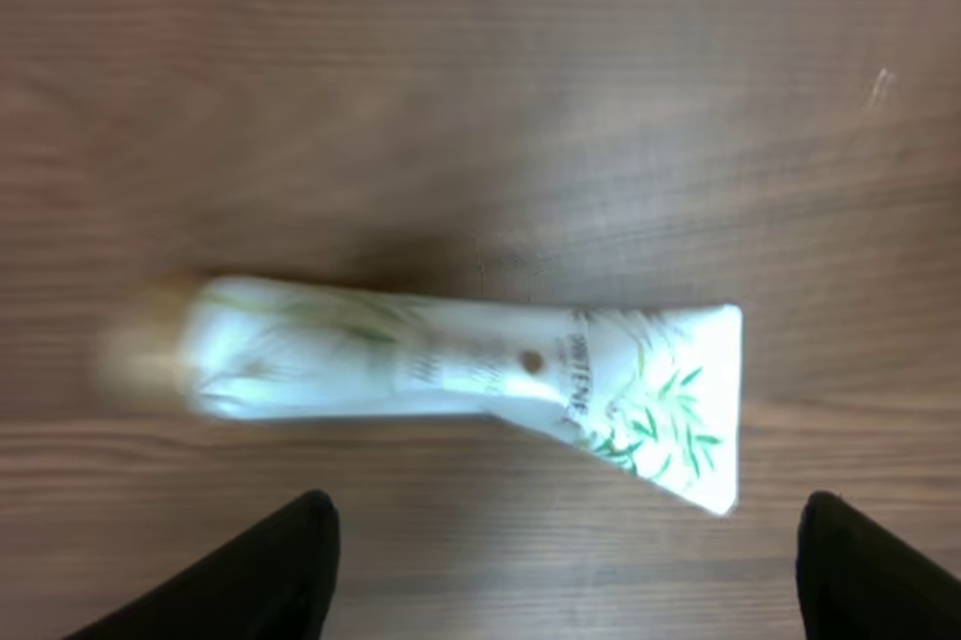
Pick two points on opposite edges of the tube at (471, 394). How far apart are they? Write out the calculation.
Physical span ≈ 24.9 cm
Edge pixels: (104, 372), (737, 410)
Span in pixels = √((737 - 104)² + (410 - 372)²) = 634 px
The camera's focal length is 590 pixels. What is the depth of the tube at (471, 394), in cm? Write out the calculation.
Depth = focal length × physical span / span in pixels = 590 × 24.9 / 634 = 23.2 cm
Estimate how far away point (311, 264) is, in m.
0.223
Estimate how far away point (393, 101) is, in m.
0.218
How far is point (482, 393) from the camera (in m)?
0.223
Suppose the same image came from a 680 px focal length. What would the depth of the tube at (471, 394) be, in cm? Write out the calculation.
Depth = focal length × physical span / span in pixels = 680 × 24.9 / 634 = 26.7 cm
